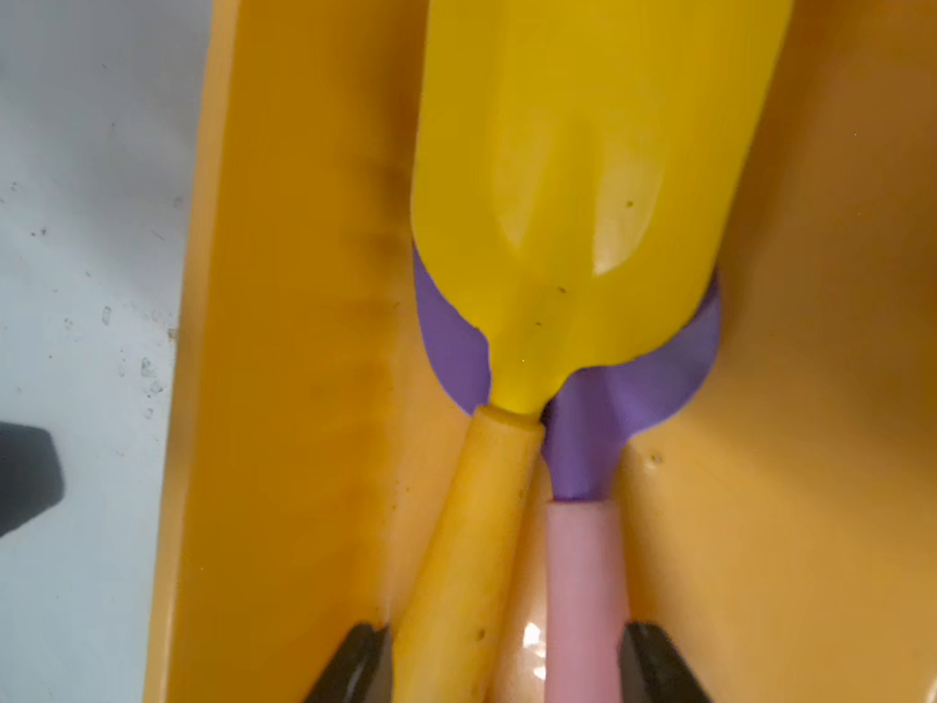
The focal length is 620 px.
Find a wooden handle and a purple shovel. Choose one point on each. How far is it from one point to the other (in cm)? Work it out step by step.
Wooden handle: pixel (446, 633), depth ≈ 13.3 cm
Purple shovel: pixel (613, 402), depth ≈ 13.8 cm
Offset in the image plane ≈ 5.8 cm
Depth offset = 13.8 - 13.3 = 0.5 cm
Straight-line distance = √(offset in the image plane² + depth offset²) = √(5.8² + 0.5²) = 5.8 cm
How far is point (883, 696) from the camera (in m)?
0.14
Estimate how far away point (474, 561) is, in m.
0.13
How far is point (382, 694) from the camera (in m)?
0.10
